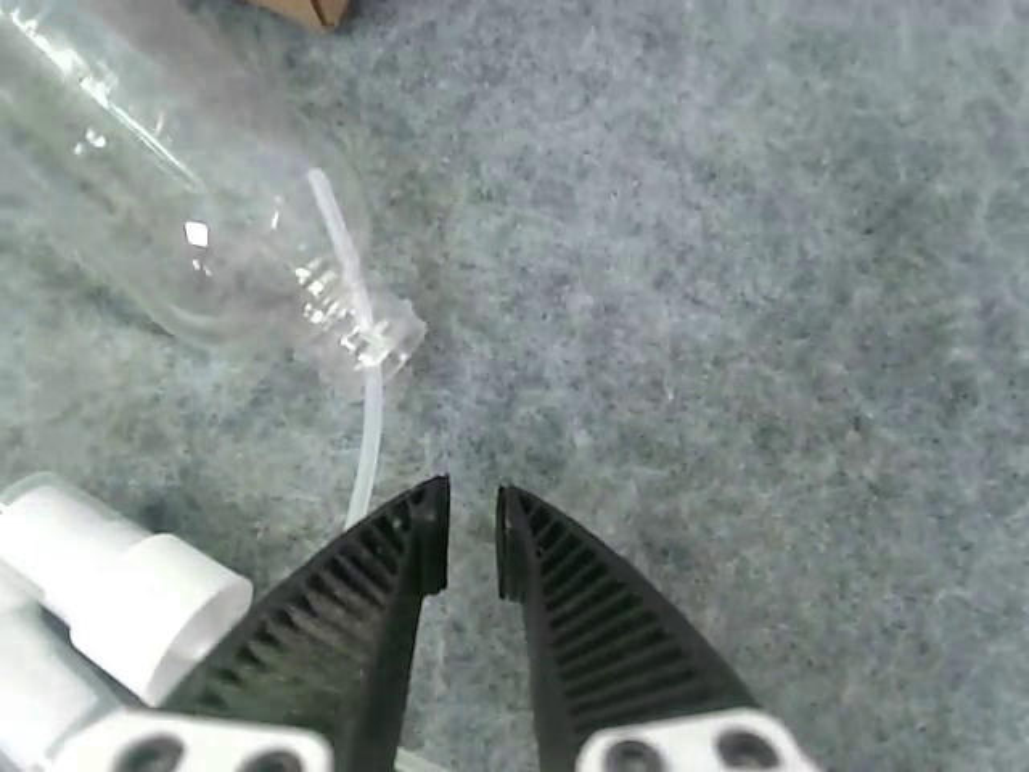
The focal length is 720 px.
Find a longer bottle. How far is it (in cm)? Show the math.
Position in the image: (151, 156)
Edge pixels: (130, 293), (264, 87)
Apparent size = √((264 - 130)² + (293 - 87)²) = 246 px
Actual size ≈ 4.9 cm
Distance from the camera = focal length × actual size / apparent size = 720 × 4.9 / 246 = 14.3 cm
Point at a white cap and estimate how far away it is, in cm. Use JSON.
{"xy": [145, 602], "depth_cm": 11.5}
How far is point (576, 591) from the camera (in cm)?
10.1
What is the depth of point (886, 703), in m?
0.14
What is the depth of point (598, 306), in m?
0.14
